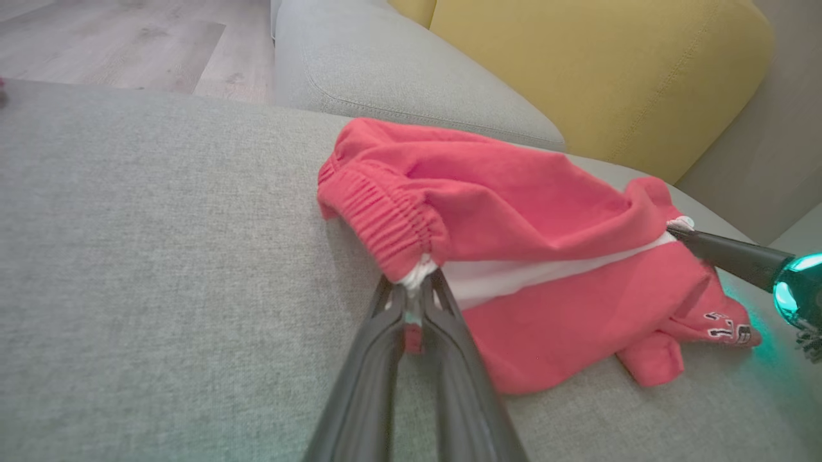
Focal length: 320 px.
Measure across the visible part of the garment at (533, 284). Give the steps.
Physical size ≈ 10.3 cm
Opposite edges: (509, 393), (562, 154)
Apparent size = √((562 - 509)² + (393 - 154)²) = 245 px
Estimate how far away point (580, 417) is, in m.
0.129
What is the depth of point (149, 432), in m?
0.084
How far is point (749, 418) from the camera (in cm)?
16.0
